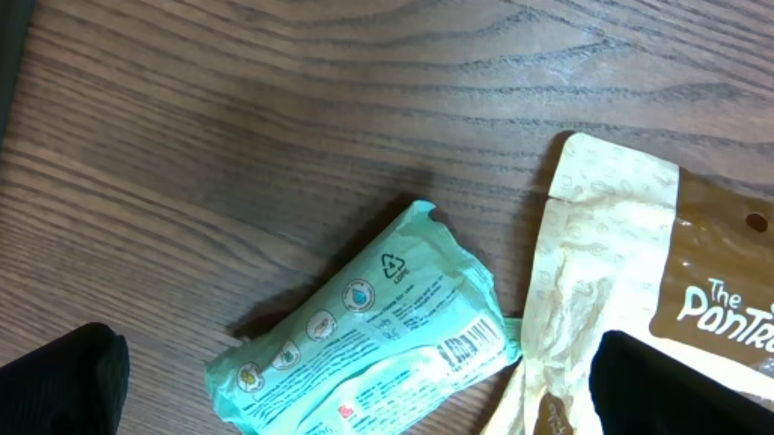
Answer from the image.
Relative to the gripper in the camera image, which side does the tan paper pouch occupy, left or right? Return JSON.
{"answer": "right"}

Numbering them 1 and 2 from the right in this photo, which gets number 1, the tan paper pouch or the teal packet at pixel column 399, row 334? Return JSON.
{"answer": "the tan paper pouch"}

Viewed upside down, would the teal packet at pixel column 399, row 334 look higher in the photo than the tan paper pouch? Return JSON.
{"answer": "yes"}

